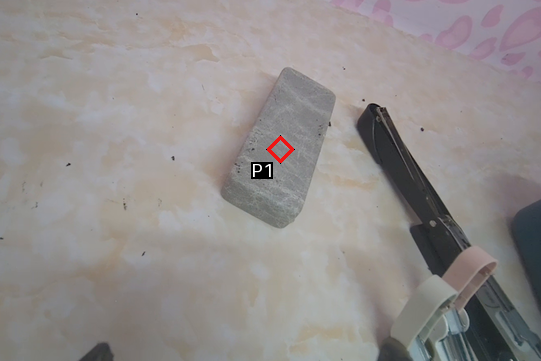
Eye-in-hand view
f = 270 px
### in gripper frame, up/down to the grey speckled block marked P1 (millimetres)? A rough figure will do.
That's 19 millimeters up, gripper frame.

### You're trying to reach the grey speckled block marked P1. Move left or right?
Looks like right.

